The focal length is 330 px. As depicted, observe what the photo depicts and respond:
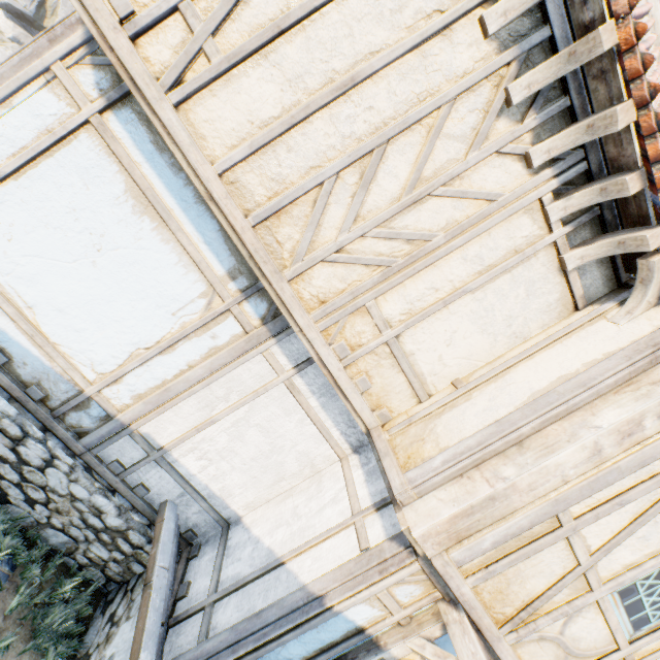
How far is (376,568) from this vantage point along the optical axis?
2842 mm

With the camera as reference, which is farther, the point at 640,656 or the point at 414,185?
the point at 640,656

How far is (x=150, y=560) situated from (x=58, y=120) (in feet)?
14.0

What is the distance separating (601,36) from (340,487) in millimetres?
4443

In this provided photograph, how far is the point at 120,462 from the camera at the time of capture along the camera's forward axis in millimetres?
3869

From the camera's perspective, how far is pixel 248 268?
133 inches

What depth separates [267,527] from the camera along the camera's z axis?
3934 mm

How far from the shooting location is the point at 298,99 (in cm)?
249

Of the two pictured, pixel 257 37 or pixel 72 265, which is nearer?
pixel 257 37

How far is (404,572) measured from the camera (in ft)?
8.93

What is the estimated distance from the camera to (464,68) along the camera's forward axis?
256cm

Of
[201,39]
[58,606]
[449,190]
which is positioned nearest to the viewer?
[201,39]

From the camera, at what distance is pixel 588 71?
8.18 ft

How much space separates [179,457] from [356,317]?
277cm

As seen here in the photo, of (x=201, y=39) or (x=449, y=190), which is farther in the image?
(x=449, y=190)

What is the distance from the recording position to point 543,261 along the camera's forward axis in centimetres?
311

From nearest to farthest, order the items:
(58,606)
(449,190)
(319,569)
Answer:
(449,190) → (319,569) → (58,606)

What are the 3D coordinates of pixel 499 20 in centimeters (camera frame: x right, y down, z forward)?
(124, -227, 241)

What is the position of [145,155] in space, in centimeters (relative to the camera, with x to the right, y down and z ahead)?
(-167, -158, 299)

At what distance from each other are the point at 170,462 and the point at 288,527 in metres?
1.59

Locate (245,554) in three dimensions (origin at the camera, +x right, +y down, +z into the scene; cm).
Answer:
(-96, 256, 376)

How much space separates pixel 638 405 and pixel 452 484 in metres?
1.40

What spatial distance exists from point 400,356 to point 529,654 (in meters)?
2.93
